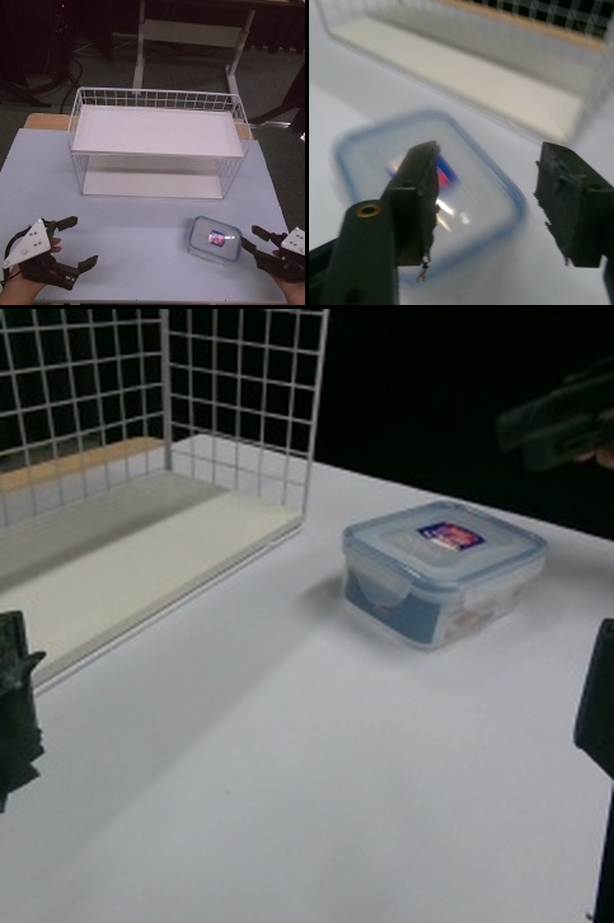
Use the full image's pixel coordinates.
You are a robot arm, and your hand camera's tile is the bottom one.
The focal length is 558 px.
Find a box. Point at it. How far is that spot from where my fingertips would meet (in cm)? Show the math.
Where the fingertips would meet: at (301, 653), depth ≈ 11.4 cm
Box: at (441, 570), depth ≈ 32.5 cm
Ahead = object depth - fingertip depth = 32.5 - 11.4 = 21.1 cm
Right of the fingertips ≈ 10.0 cm
Down from the fingertips ≈ -3.4 cm
Total distance = √(ahead² + right² + down²) = √(21.1² + 10.0² + (-3.4)²) = 23.6 cm
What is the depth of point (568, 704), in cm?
30.8
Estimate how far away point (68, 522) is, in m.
0.431
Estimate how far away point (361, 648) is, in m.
0.341
